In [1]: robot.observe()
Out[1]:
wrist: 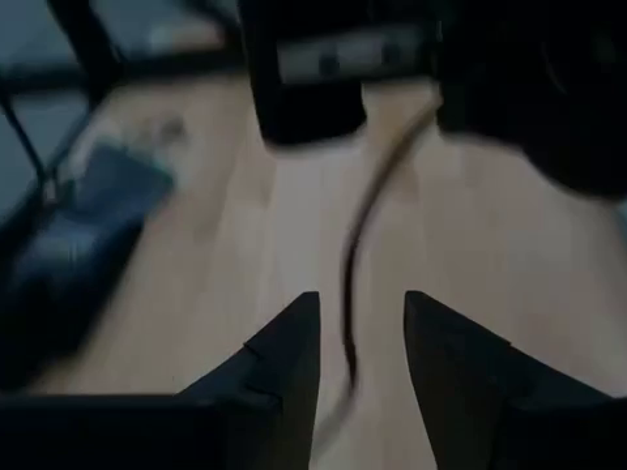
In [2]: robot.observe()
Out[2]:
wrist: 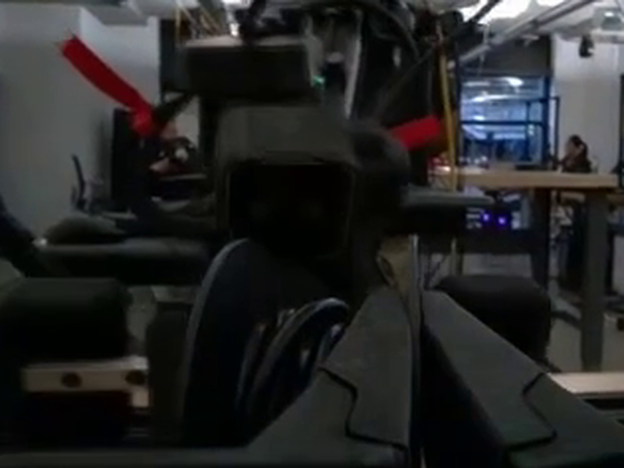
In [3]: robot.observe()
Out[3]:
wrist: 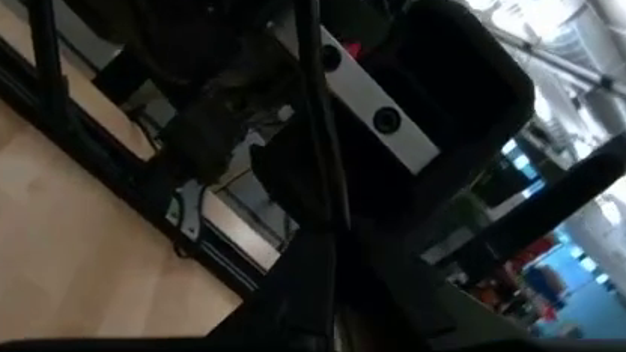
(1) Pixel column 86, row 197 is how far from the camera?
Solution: Roughly 0.529m.
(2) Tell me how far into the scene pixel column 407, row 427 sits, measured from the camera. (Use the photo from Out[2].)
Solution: Roughly 0.064m.
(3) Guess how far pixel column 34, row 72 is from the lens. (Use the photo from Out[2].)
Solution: Roughly 5.212m.
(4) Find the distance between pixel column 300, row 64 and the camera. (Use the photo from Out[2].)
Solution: Roughly 0.271m.
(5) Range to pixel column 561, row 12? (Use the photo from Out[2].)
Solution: Roughly 4.814m.
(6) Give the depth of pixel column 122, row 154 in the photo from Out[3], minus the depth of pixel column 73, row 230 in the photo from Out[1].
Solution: 0.266m.
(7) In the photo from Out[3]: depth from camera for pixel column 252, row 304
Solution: Roughly 0.067m.
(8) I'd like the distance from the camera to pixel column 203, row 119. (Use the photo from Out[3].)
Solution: Roughly 0.560m.
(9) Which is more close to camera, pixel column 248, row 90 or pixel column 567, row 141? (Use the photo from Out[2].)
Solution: Pixel column 248, row 90.
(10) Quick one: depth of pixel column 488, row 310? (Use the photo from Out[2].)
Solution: Roughly 0.238m.
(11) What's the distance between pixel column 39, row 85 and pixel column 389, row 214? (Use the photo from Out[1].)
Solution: Roughly 0.528m.
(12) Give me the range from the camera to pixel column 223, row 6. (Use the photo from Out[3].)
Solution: Roughly 0.106m.
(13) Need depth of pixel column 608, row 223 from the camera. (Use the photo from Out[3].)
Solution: Roughly 4.978m.
